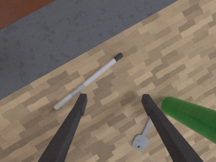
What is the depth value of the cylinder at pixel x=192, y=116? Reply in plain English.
Relative to the camera, the cylinder at pixel x=192, y=116 sits at a depth of 10.8 cm.
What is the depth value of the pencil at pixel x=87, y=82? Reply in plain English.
Relative to the camera, the pencil at pixel x=87, y=82 sits at a depth of 13.9 cm.
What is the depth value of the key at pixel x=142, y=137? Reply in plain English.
Relative to the camera, the key at pixel x=142, y=137 sits at a depth of 15.9 cm.
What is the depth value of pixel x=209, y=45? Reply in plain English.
Relative to the camera, pixel x=209, y=45 sits at a depth of 16.1 cm.
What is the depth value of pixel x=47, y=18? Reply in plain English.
Relative to the camera, pixel x=47, y=18 sits at a depth of 13.3 cm.
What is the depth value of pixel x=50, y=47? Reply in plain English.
Relative to the camera, pixel x=50, y=47 sits at a depth of 13.7 cm.
